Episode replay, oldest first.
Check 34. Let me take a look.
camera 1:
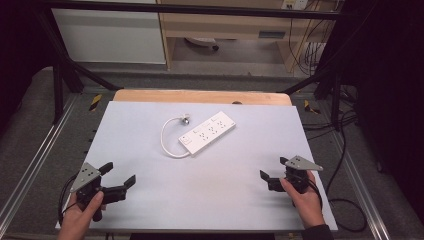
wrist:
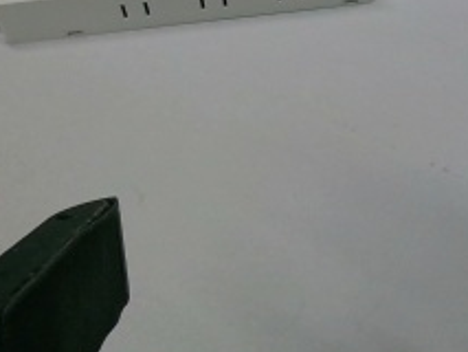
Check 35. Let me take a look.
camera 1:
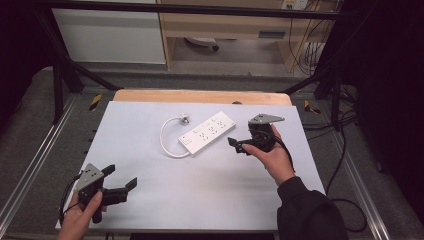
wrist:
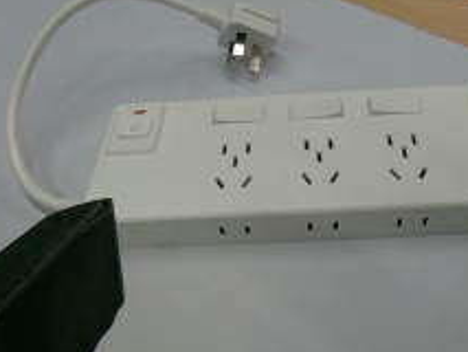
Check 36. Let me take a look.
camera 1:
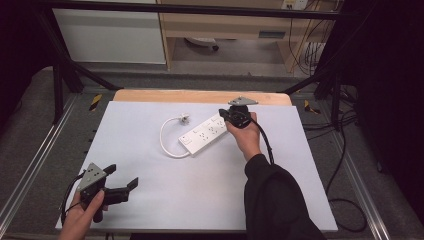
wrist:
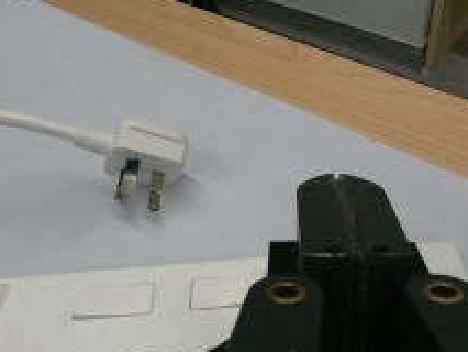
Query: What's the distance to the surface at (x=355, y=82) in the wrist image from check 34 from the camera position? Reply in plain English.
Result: From the lens, the surface at (x=355, y=82) in the wrist image from check 34 is about 22.2 cm away.
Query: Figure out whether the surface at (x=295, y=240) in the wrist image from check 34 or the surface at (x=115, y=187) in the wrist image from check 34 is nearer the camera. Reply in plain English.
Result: Of the surface at (x=115, y=187) in the wrist image from check 34 and the surface at (x=295, y=240) in the wrist image from check 34, the one in front from the camera's view is the surface at (x=295, y=240) in the wrist image from check 34.
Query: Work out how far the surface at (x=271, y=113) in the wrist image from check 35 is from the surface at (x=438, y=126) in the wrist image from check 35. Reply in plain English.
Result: As the crow flies, the surface at (x=271, y=113) in the wrist image from check 35 to the surface at (x=438, y=126) in the wrist image from check 35 is 9.2 cm.
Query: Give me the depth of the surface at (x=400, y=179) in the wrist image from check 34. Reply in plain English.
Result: The camera sees the surface at (x=400, y=179) in the wrist image from check 34 at a depth of 17.6 cm.
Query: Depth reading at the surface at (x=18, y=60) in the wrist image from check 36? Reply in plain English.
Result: The picture puts the surface at (x=18, y=60) in the wrist image from check 36 at a depth of 38.7 cm.
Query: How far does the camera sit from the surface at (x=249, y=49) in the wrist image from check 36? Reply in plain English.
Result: The distance from the camera to the surface at (x=249, y=49) in the wrist image from check 36 is 40.4 cm.
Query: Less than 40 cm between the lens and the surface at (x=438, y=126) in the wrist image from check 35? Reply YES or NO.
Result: YES
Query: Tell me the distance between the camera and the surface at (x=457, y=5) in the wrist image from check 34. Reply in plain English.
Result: The distance from the camera to the surface at (x=457, y=5) in the wrist image from check 34 is 26.1 cm.
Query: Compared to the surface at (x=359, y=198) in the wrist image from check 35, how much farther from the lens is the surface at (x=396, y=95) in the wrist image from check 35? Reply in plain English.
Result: Relative to the camera, the surface at (x=396, y=95) in the wrist image from check 35 is deeper than the surface at (x=359, y=198) in the wrist image from check 35 by 3.9 cm.
